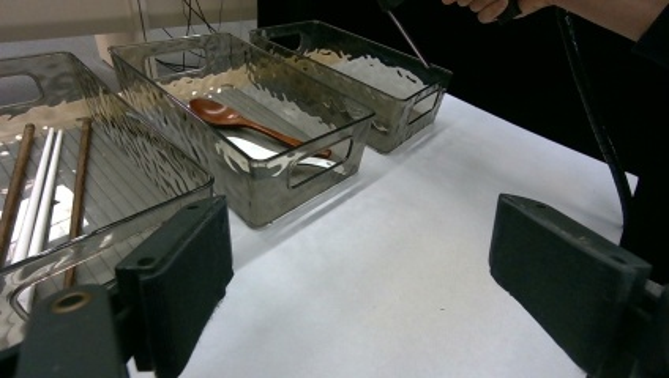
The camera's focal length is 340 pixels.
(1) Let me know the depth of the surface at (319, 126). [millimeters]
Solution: Roughly 412 millimeters.
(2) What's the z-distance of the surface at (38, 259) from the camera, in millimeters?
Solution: Roughly 168 millimeters.
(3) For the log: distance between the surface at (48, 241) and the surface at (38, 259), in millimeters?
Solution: Roughly 116 millimeters.
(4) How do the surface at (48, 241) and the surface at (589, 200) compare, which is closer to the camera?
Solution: The surface at (48, 241).
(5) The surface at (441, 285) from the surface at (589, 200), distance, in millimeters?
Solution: Roughly 277 millimeters.
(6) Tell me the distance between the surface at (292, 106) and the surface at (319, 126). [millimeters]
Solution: Roughly 49 millimeters.
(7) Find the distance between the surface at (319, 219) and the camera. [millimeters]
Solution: Roughly 326 millimeters.
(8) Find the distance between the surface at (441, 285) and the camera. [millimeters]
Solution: Roughly 291 millimeters.
